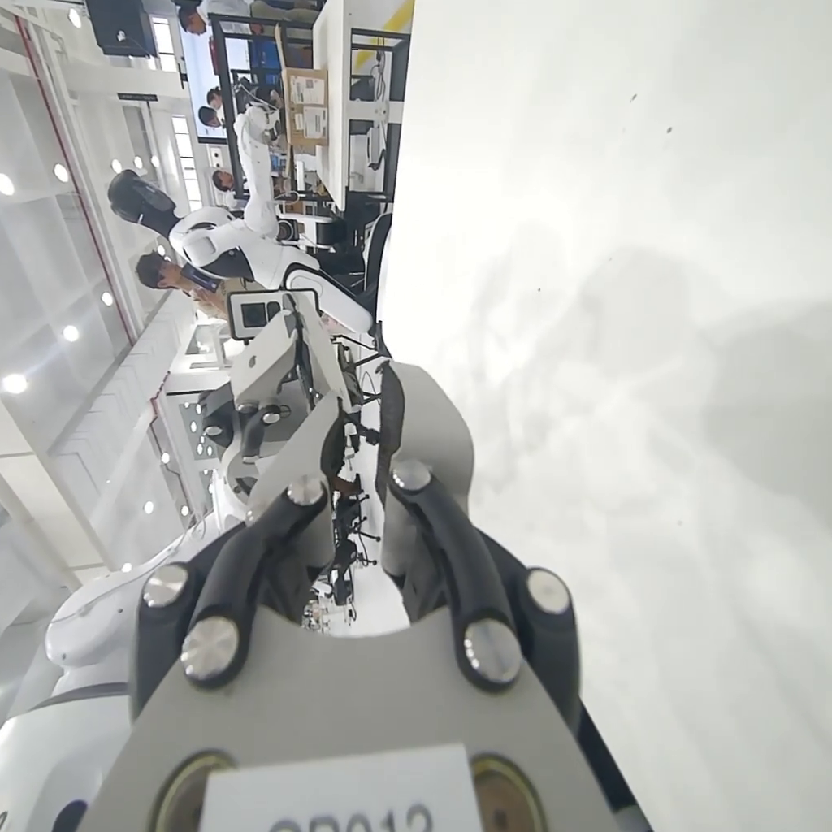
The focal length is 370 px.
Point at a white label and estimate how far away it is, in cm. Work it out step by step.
Position in the image: (334, 802)
Edge pixels: (205, 795), (474, 795)
Apparent span = 474 - 205 = 269 px
Real span ≈ 3.2 cm
Depth = focal length × real span / apparent span = 370 × 3.2 / 269 = 4.4 cm
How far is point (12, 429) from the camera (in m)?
3.727
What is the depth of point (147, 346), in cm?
531.8
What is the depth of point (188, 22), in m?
3.139
